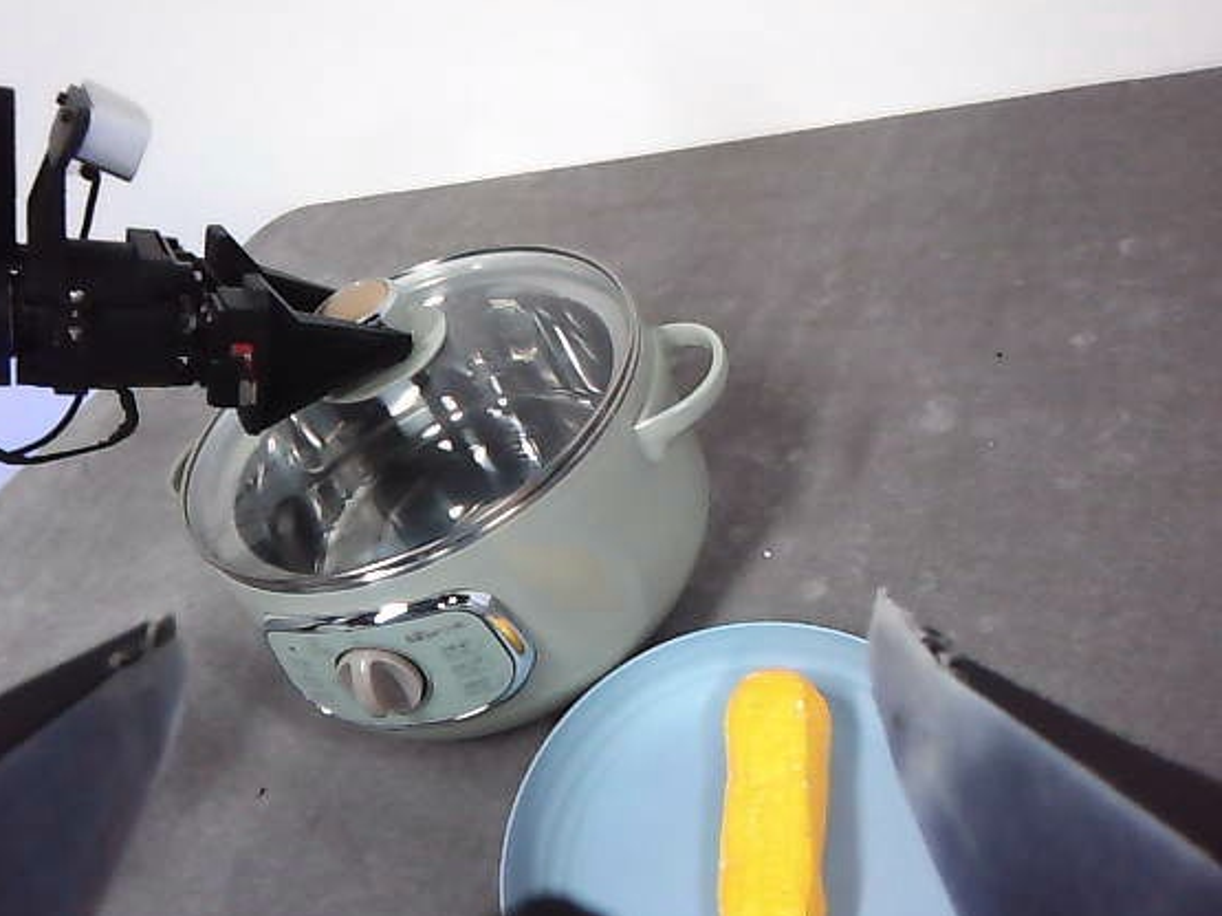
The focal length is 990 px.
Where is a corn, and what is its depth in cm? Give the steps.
Position in the image: (776, 818)
Edge pixels: (721, 824), (827, 827)
Size in the image = √((827 - 721)² + (827 - 824)²) = 106 px
Physical size ≈ 3.8 cm
Distance = focal length × physical size / size in the image = 990 × 3.8 / 106 = 35.5 cm
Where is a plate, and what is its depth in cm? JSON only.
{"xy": [606, 853], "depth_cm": 41.5}
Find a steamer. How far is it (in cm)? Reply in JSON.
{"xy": [540, 522], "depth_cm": 40.3}
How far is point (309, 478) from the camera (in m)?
0.541
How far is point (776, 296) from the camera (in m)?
0.659
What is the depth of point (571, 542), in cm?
41.5
